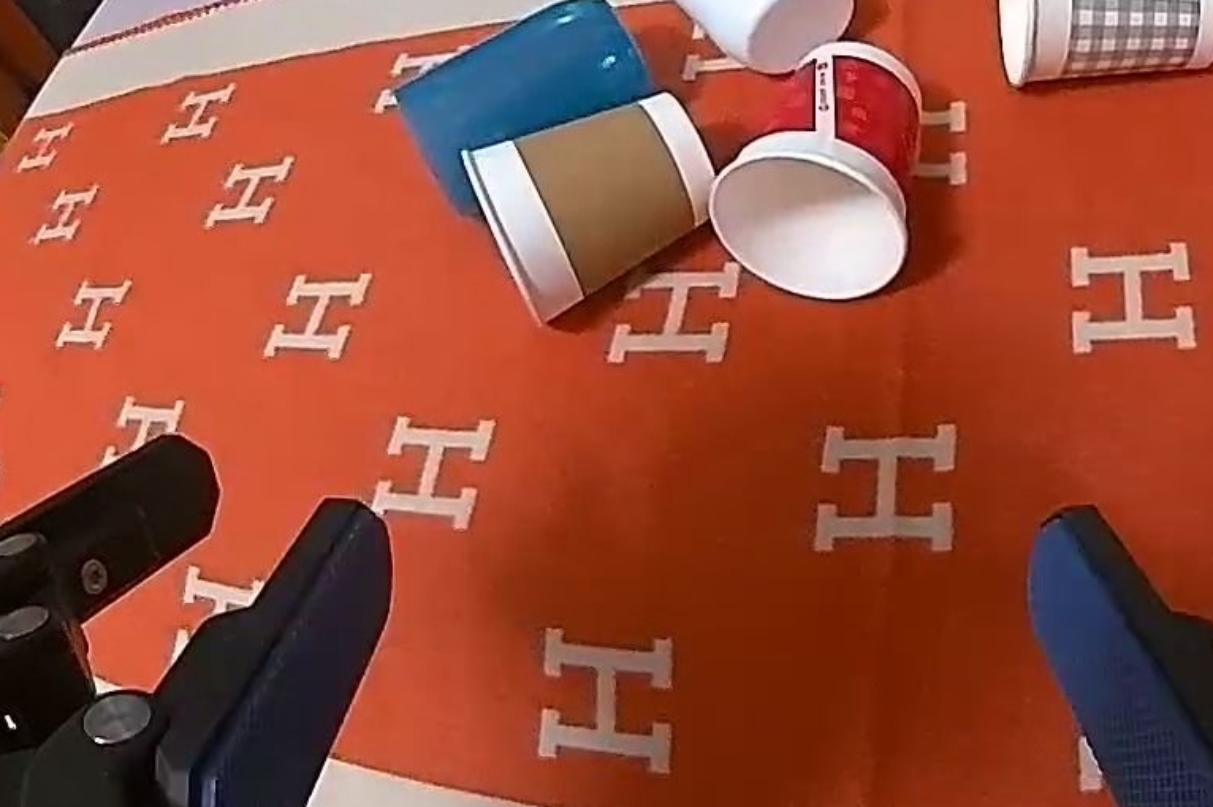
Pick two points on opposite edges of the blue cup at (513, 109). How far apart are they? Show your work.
True size: about 10.3 cm
Edges: (425, 159), (634, 42)
Size in pixels = sqrt((634 - 425)^2 + (159 - 42)^2) = 240 px
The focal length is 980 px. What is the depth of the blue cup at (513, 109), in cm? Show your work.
Distance from the camera = focal length * true size / size in pixels = 980 * 10.3 / 240 = 42.1 cm
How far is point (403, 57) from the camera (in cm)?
52.9
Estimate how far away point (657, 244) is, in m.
0.380
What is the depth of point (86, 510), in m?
0.124
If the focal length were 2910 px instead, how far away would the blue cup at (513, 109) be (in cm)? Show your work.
Distance from the camera = focal length * true size / size in pixels = 2910 * 10.3 / 240 = 124.9 cm
